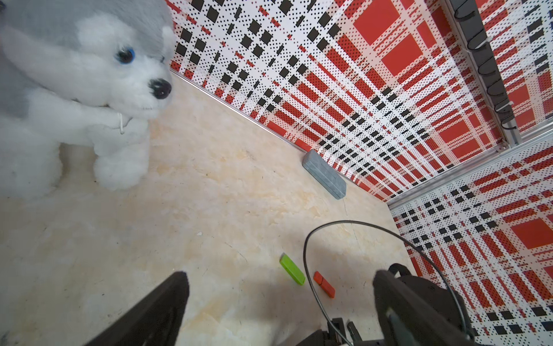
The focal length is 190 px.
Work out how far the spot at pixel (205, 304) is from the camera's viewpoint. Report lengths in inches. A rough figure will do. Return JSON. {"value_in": 10}
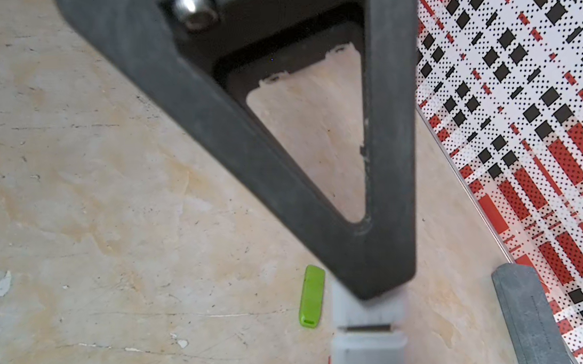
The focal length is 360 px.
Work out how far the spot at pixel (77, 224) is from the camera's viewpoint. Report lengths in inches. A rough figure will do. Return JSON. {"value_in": 13}
